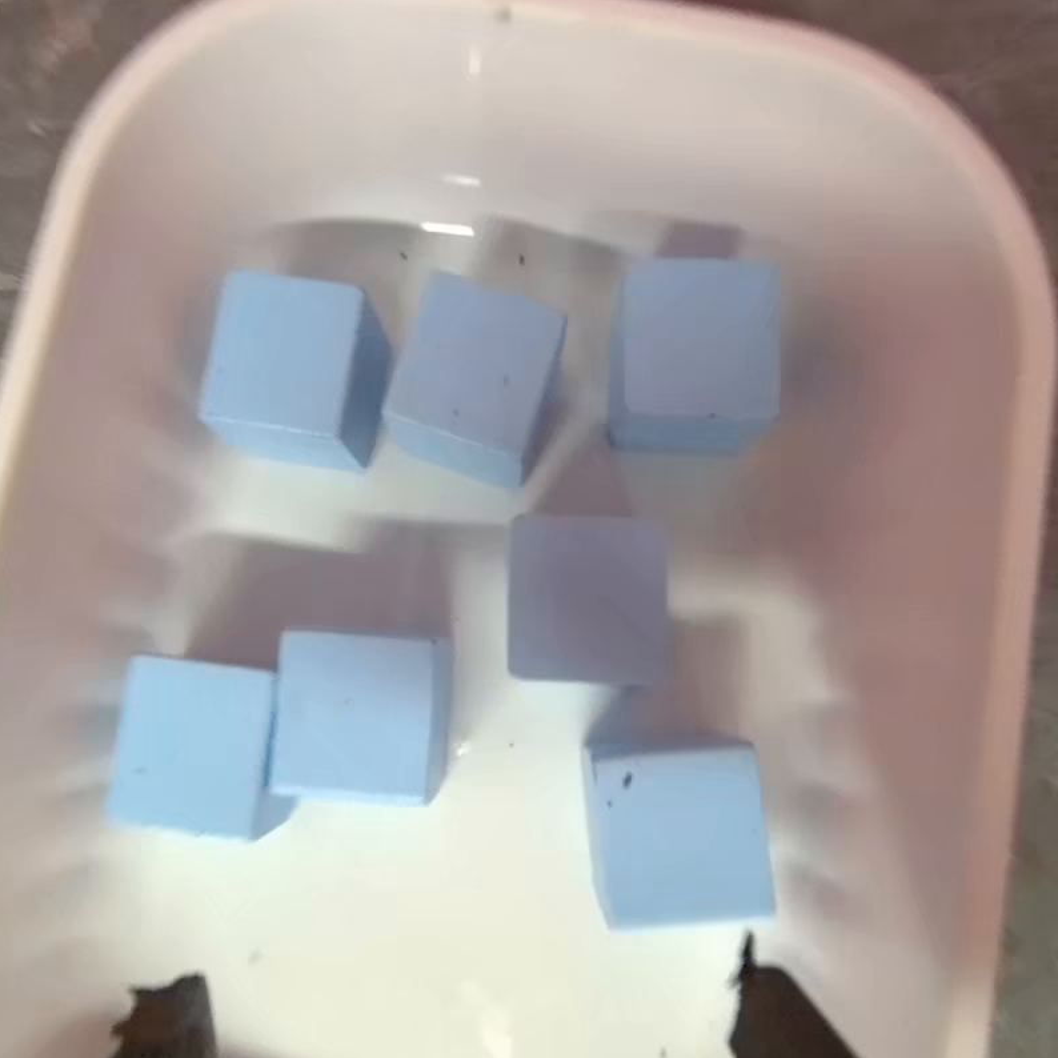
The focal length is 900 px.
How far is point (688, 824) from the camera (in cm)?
16.3
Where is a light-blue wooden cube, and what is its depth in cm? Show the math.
Location: (469, 393)
Opposite edges: (402, 356), (546, 402)
Span in the image = sqrt((546 - 402)**2 + (402 - 356)**2) = 151 px
Real span ~ 3.0 cm
Depth = focal length * real span / span in the image = 900 * 3.0 / 151 = 17.9 cm
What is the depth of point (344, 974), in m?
0.190
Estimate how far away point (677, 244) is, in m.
0.193
